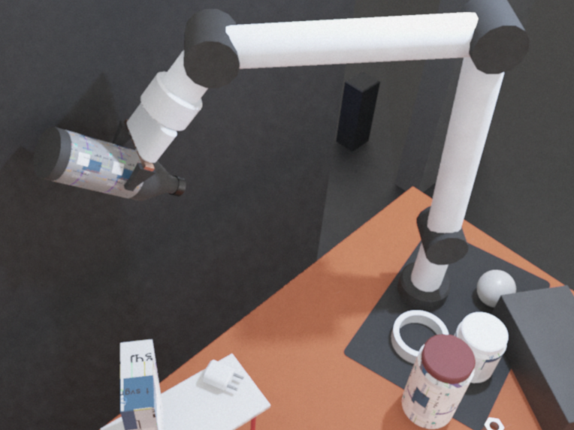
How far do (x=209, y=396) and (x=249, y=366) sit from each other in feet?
0.626

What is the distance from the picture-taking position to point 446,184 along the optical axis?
994mm

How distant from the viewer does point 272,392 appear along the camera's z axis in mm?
1064

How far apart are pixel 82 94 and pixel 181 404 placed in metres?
0.444

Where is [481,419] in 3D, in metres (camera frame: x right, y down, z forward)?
(0.306, 0.322, 1.052)

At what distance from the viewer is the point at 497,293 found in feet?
3.804

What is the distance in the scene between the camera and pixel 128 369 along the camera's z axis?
0.734 m

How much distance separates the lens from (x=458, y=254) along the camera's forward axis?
3.567 ft

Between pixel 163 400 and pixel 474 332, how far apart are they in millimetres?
487

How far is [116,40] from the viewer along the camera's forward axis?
3.001ft

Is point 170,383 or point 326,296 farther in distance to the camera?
point 326,296

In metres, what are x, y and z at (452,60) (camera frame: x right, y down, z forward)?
(0.503, -0.470, 2.022)

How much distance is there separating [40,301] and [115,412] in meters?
0.497

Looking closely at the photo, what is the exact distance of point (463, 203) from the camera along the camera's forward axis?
40.11 inches

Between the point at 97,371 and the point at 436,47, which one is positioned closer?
the point at 436,47

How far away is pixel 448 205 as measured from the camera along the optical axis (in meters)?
1.018
